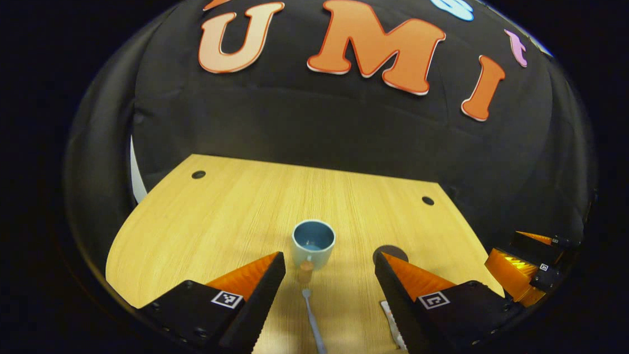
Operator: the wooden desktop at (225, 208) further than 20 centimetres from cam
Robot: yes
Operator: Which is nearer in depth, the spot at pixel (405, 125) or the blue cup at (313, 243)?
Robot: the blue cup at (313, 243)
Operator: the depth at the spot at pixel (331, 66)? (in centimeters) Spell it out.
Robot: forty centimetres
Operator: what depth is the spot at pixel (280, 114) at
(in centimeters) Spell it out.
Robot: fifty-six centimetres
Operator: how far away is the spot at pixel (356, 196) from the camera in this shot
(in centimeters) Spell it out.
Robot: fifty-two centimetres
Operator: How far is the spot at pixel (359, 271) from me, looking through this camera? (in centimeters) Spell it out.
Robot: thirty centimetres
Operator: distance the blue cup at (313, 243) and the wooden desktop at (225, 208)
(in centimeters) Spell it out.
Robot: twenty-five centimetres
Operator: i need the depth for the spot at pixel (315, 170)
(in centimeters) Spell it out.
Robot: sixty-three centimetres
